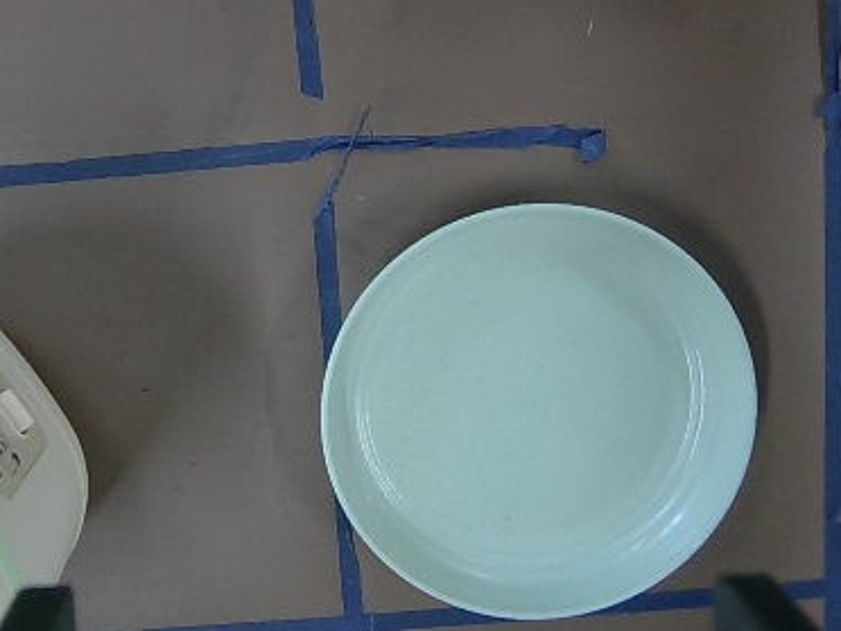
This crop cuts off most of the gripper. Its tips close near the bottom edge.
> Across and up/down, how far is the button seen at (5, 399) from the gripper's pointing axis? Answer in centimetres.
13.9 cm to the left / 3.9 cm down
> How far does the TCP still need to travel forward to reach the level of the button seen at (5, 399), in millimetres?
roughly 270 mm
